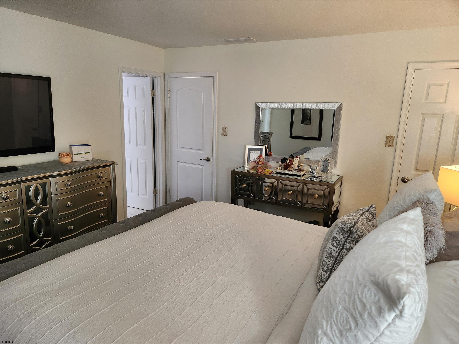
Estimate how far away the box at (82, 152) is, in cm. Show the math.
Edges: (70, 151), (91, 151)
Actual span ≈ 23.2 cm
Span in pixels = 91 - 70 = 21 px
Focal length ≈ 320 px
Depth = focal length · actual span / span in pixels = 320 · 23.2 / 21 = 353.5 cm
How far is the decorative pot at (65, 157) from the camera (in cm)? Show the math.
Edges: (58, 156), (71, 156)
Actual span ≈ 13.9 cm
Span in pixels = 71 - 58 = 13 px
Depth = focal length · actual span / span in pixels = 320 · 13.9 / 13 = 342.2 cm
